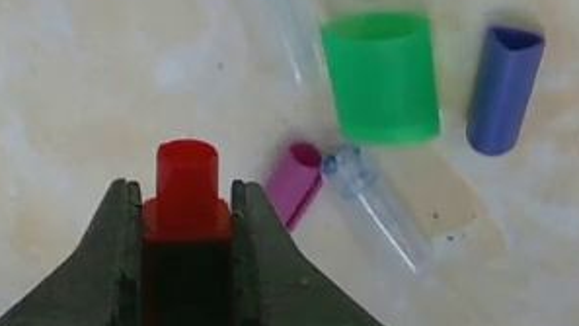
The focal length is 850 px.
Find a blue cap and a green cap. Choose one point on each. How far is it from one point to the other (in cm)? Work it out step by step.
Blue cap: pixel (511, 53), depth ≈ 19.0 cm
Green cap: pixel (379, 43), depth ≈ 20.0 cm
Offset in the image plane ≈ 2.8 cm
Depth offset = 20.0 - 19.0 = 1.0 cm
Distance = sqrt(offset in the image plane^2 + depth offset^2) = sqrt(2.8^2 + 1.0^2) = 3.0 cm
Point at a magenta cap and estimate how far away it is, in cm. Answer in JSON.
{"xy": [293, 182], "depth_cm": 23.9}
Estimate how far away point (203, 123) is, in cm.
25.4
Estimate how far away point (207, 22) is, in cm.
23.4
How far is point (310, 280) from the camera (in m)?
0.098
